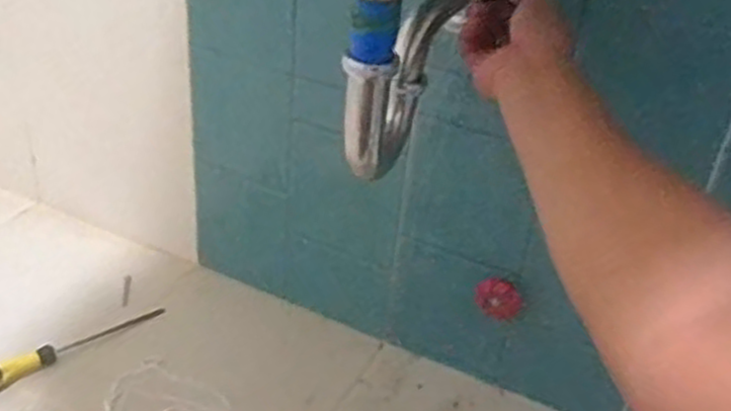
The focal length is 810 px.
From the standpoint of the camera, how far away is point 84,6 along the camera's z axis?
113.2 centimetres

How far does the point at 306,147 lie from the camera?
0.985m

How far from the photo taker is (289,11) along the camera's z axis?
901 millimetres

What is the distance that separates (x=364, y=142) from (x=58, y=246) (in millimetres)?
719

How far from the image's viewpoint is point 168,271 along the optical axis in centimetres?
113.4

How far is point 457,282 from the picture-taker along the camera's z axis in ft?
3.196

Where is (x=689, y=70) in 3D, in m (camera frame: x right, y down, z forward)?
(0.295, -0.123, 0.733)

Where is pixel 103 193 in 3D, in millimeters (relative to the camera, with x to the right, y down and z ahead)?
(-404, -18, 1240)

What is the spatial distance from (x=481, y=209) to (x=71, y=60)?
0.643 m

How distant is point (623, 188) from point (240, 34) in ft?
1.962

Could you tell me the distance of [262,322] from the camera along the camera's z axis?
1085 mm

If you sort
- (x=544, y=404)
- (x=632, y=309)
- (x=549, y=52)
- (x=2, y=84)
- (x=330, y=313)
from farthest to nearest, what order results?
1. (x=2, y=84)
2. (x=330, y=313)
3. (x=544, y=404)
4. (x=549, y=52)
5. (x=632, y=309)

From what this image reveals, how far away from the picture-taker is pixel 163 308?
42.40 inches

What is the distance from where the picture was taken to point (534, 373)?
97.0 centimetres

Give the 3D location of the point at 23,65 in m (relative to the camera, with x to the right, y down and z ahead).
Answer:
(-0.502, -0.206, 1.180)

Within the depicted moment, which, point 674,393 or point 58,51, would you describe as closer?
point 674,393

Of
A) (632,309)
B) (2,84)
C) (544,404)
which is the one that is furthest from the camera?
(2,84)

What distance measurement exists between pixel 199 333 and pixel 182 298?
0.230ft

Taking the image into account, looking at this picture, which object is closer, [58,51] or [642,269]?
[642,269]

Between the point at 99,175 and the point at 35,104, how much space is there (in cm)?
13.9

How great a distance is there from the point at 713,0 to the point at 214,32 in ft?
1.800

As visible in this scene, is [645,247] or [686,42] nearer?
[645,247]

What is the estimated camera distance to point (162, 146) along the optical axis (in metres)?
1.202
